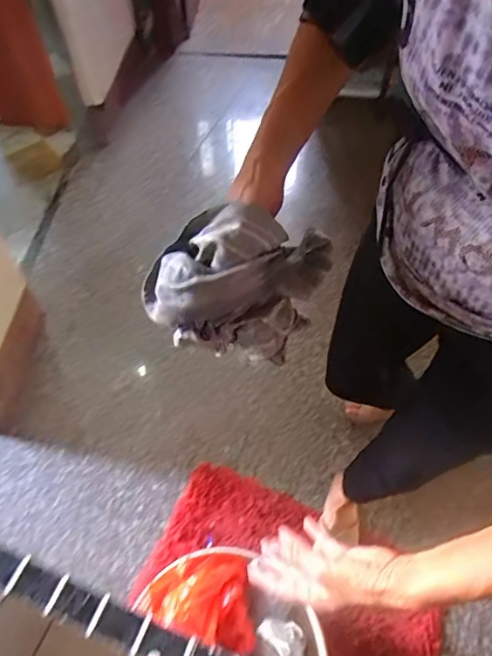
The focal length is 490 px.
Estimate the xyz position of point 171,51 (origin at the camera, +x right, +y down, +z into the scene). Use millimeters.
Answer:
(-275, -1021, 1818)

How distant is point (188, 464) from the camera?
1181mm

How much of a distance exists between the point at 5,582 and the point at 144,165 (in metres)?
1.418

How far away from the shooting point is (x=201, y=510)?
1.105 meters

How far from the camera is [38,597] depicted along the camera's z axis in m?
0.434

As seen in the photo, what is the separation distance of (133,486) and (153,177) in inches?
39.04

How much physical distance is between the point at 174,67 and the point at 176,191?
57.8 centimetres

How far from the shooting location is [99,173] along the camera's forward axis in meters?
1.578

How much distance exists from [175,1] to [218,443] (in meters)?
1.566

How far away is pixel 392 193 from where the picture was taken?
0.487 metres

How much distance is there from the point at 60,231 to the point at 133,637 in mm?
1314

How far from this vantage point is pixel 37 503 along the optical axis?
44.18 inches

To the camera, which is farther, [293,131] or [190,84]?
[190,84]

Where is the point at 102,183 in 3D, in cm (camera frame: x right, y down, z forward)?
(-45.9, -46.2, 157.7)

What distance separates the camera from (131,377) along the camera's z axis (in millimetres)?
1297

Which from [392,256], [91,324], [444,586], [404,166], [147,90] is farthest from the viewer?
[147,90]

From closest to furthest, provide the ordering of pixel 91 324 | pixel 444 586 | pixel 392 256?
pixel 444 586 < pixel 392 256 < pixel 91 324

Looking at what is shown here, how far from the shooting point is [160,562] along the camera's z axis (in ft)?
3.437

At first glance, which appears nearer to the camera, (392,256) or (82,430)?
(392,256)

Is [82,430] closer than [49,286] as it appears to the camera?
Yes

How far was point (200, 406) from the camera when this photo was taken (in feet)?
4.128

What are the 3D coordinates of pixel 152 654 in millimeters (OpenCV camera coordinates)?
(-78, 272, 411)

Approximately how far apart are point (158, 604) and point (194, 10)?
200.1 cm
